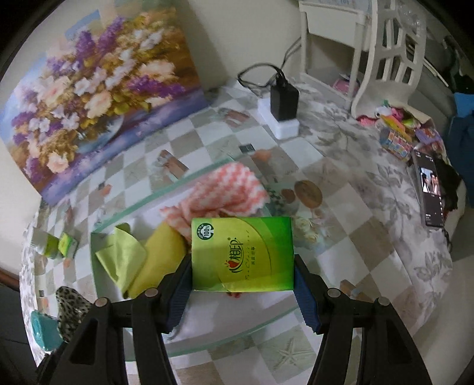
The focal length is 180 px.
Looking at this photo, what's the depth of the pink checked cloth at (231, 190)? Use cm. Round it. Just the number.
25
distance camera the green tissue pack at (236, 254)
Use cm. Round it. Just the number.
11
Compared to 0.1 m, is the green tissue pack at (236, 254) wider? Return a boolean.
False
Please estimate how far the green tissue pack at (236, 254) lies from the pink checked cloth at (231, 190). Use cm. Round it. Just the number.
15
